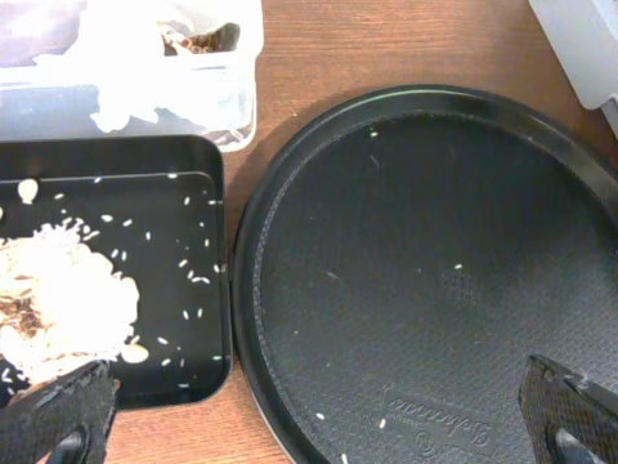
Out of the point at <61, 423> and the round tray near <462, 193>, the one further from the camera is the round tray near <462, 193>.
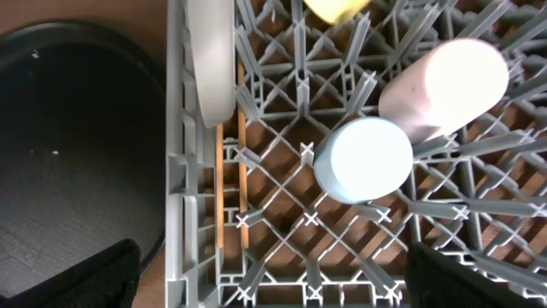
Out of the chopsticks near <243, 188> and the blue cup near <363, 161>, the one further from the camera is the chopsticks.
